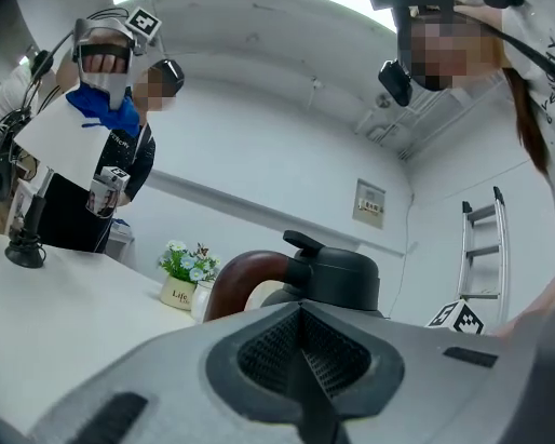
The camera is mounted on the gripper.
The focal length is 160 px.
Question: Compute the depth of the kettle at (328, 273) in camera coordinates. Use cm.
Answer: In this image, the depth of the kettle at (328, 273) is roughly 12.5 cm.

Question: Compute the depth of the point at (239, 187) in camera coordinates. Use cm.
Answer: In this image, the depth of the point at (239, 187) is roughly 167.6 cm.

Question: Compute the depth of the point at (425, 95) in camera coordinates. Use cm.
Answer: In this image, the depth of the point at (425, 95) is roughly 120.3 cm.

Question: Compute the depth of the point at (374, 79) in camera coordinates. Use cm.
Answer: In this image, the depth of the point at (374, 79) is roughly 141.2 cm.

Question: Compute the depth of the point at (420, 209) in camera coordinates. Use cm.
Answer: In this image, the depth of the point at (420, 209) is roughly 170.8 cm.

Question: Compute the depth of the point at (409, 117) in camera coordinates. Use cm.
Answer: In this image, the depth of the point at (409, 117) is roughly 157.4 cm.

